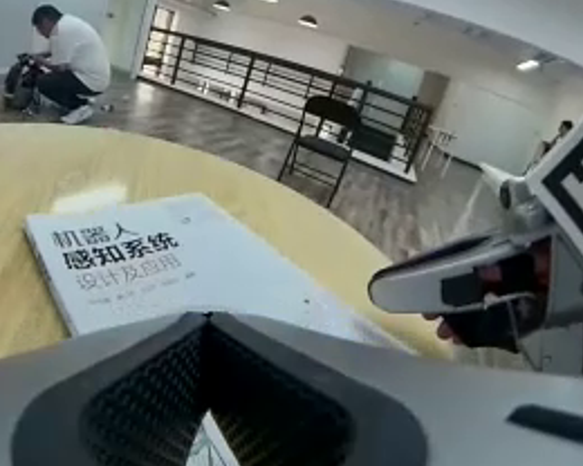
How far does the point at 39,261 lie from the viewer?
0.627ft

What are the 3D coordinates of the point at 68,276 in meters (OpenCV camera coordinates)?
(-0.137, 0.033, 0.186)

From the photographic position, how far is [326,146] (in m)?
2.688

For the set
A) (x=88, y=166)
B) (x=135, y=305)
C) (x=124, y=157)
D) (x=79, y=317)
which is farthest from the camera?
(x=124, y=157)

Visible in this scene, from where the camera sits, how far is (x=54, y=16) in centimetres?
175.8

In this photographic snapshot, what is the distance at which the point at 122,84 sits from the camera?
4019 mm

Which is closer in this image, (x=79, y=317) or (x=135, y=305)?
(x=79, y=317)

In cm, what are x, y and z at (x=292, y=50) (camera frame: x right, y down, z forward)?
(12.5, -299.0, 513.0)

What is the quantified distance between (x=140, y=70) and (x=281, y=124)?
2494mm

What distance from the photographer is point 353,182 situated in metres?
3.452

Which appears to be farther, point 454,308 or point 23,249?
point 454,308

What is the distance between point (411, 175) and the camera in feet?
14.841

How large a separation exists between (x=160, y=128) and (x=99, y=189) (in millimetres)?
2933

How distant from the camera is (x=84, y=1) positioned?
10.559ft

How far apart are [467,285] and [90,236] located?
0.267 m

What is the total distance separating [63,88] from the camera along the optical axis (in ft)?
6.585

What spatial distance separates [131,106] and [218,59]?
6.680ft
